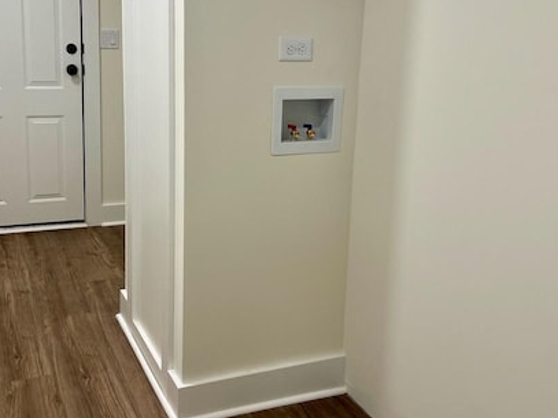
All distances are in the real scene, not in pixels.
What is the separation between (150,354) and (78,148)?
216 cm

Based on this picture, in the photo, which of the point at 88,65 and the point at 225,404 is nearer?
the point at 225,404

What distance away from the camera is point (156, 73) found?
229 centimetres

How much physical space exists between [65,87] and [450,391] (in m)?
3.22

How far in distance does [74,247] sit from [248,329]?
81.0 inches

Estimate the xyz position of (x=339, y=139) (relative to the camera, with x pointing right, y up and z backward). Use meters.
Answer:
(0.21, 0.25, -2.29)

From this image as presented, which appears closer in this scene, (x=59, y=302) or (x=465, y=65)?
(x=465, y=65)

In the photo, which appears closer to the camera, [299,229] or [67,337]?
[299,229]

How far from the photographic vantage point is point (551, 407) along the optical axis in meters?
1.66

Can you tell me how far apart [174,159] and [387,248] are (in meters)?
0.78

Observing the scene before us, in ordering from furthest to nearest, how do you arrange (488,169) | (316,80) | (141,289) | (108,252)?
1. (108,252)
2. (141,289)
3. (316,80)
4. (488,169)

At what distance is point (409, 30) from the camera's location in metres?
2.01

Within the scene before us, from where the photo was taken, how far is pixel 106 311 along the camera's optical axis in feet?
10.3

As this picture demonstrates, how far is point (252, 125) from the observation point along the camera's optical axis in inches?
84.8

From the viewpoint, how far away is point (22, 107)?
4097 mm

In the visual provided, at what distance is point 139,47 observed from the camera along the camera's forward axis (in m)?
2.52

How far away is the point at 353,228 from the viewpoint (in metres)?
2.39

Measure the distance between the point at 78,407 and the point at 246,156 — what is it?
43.4 inches

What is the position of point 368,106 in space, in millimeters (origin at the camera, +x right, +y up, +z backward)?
(308, 358, -2239)

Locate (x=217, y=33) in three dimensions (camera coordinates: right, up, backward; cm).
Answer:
(-20, 56, -202)

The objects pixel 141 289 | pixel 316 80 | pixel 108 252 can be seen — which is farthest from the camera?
pixel 108 252

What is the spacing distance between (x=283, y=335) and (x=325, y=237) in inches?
15.5

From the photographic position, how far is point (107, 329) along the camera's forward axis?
297 centimetres
